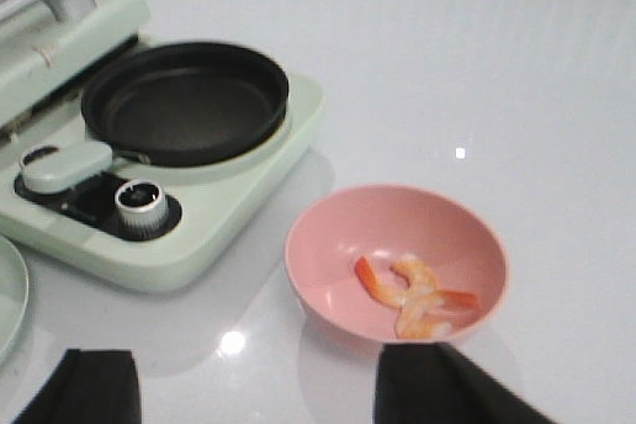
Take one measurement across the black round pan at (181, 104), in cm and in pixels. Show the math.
Physical span ≈ 15.9 cm
Edge pixels: (81, 104), (286, 104)
Apparent span = 286 − 81 = 205 px
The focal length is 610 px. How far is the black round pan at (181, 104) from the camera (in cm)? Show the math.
Depth = focal length × physical span / apparent span = 610 × 15.9 / 205 = 47.3 cm
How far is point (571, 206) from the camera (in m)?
0.47
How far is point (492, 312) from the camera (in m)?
0.32
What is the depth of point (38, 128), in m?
0.48
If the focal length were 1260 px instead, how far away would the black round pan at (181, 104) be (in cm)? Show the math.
Depth = focal length × physical span / apparent span = 1260 × 15.9 / 205 = 97.7 cm
